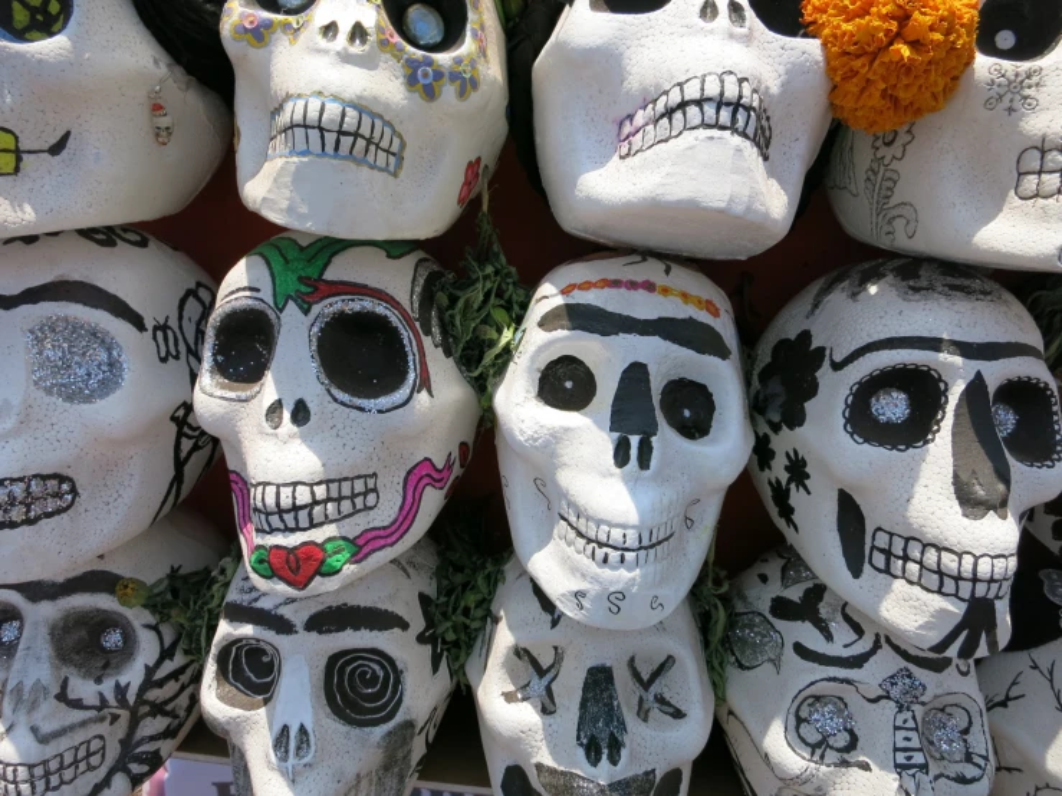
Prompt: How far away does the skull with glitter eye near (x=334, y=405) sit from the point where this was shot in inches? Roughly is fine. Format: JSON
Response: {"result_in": 18}

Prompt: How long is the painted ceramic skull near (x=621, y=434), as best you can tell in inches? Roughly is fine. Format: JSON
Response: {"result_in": 7}

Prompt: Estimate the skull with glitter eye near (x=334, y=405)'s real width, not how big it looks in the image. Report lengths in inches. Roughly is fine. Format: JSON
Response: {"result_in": 5}

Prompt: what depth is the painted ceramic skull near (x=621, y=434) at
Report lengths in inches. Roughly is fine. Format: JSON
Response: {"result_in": 17}

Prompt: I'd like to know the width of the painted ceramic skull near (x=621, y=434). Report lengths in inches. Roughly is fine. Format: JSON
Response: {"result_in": 5}

